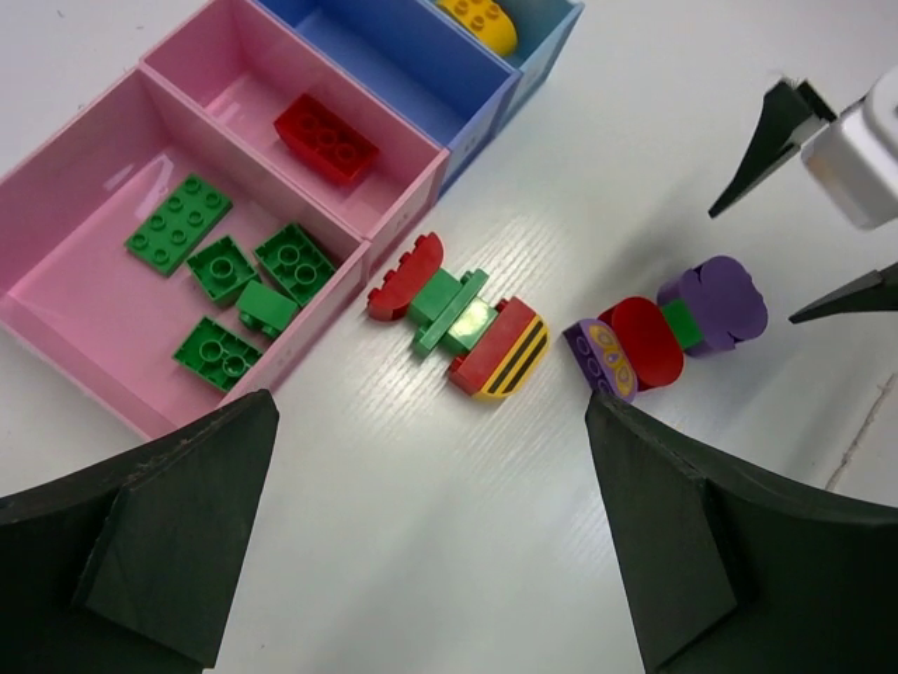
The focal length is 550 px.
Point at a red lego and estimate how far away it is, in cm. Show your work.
Location: (313, 132)
Edge pixels: (287, 111), (362, 172)
Size in pixels = √((362 - 287)² + (172 - 111)²) = 97 px
Actual size ≈ 6.5 cm
Distance = focal length × actual size / size in pixels = 550 × 6.5 / 97 = 36.9 cm
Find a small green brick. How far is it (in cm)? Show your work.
Location: (163, 242)
Edge pixels: (145, 261), (212, 188)
Size in pixels = √((212 - 145)² + (261 - 188)²) = 99 px
Actual size ≈ 6.2 cm
Distance = focal length × actual size / size in pixels = 550 × 6.2 / 99 = 34.4 cm
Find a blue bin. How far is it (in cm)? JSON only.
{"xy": [400, 48], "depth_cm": 38.8}
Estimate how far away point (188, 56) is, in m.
0.331
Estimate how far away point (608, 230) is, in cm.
41.1
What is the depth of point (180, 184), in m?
0.350
